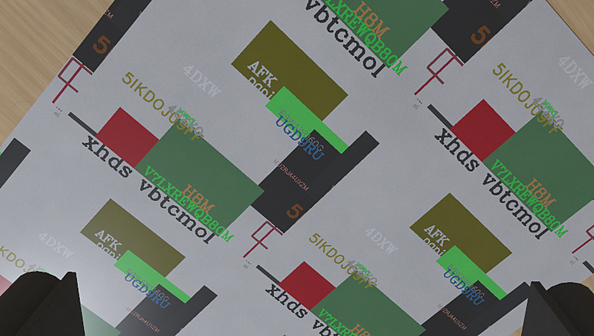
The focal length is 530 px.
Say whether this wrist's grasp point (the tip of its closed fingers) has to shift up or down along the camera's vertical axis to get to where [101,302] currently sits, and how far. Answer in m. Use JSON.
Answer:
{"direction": "down", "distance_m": 0.030}

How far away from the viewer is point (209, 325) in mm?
234

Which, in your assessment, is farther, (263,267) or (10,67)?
(263,267)

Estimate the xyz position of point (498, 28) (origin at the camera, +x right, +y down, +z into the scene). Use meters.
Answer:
(0.071, -0.049, 0.185)

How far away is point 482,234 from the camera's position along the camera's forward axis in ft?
0.704

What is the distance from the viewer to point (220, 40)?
0.189 meters

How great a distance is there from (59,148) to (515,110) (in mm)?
173

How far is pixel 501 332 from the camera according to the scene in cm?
23.2

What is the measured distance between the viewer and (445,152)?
202mm

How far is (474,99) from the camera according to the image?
0.195 m

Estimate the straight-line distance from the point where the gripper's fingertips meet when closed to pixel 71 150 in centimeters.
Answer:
13.9

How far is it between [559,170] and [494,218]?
0.099ft

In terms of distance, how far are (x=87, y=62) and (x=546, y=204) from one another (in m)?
0.183

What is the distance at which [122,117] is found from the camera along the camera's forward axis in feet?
0.657

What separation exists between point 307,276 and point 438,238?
0.056 m

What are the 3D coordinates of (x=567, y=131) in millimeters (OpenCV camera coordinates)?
(101, -14, 198)

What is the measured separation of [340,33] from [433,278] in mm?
109

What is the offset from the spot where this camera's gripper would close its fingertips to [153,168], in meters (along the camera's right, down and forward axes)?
(-0.057, -0.029, 0.103)

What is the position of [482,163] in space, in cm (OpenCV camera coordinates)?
(7.1, -0.2, 20.4)

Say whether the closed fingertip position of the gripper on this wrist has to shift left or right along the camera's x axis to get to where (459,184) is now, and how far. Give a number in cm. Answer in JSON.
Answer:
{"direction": "right", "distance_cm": 6.3}

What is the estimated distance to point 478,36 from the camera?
187mm

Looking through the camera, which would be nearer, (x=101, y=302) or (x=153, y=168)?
(x=153, y=168)

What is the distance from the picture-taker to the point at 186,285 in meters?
0.226

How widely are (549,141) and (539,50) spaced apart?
0.114ft
